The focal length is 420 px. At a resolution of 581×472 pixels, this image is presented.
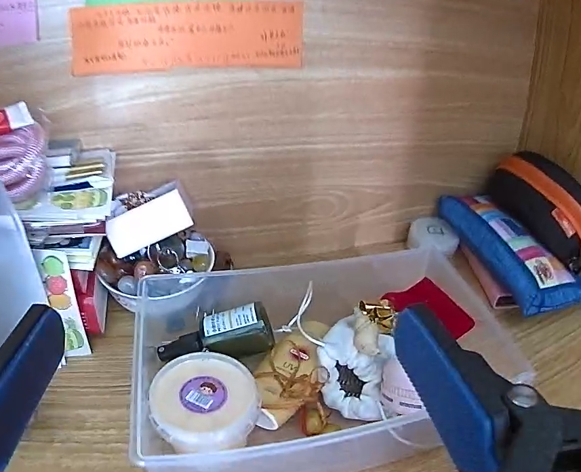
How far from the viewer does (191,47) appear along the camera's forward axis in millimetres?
327

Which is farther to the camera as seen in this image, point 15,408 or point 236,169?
point 236,169

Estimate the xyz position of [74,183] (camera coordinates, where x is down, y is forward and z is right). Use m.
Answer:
(-0.039, 0.291, -0.167)

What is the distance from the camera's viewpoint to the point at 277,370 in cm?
30.0

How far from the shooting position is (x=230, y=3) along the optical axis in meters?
0.31

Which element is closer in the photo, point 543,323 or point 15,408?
point 15,408

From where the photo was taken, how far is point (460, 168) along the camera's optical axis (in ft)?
1.60

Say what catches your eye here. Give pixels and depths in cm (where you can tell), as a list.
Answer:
- yellow round tub [202,398]: 23.4 cm
- clear plastic bin [265,469]
- blue pencil case [512,256]: 38.9 cm
- dark green bottle [234,330]: 30.6 cm
- white pouch [356,374]: 28.5 cm
- gold-wrapped packet [289,381]: 29.2 cm

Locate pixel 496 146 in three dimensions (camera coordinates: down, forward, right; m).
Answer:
(-0.107, 0.486, 0.271)

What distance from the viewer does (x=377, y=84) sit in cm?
39.9

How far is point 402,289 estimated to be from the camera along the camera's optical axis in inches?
14.94

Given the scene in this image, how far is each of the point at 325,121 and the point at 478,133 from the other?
0.21 metres

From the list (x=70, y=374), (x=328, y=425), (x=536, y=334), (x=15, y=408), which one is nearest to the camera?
(x=15, y=408)

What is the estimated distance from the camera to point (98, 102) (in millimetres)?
327

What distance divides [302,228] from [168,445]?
289 millimetres

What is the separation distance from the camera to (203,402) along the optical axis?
232 mm

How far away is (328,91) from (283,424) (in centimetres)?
29.9

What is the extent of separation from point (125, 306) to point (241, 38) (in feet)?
0.85
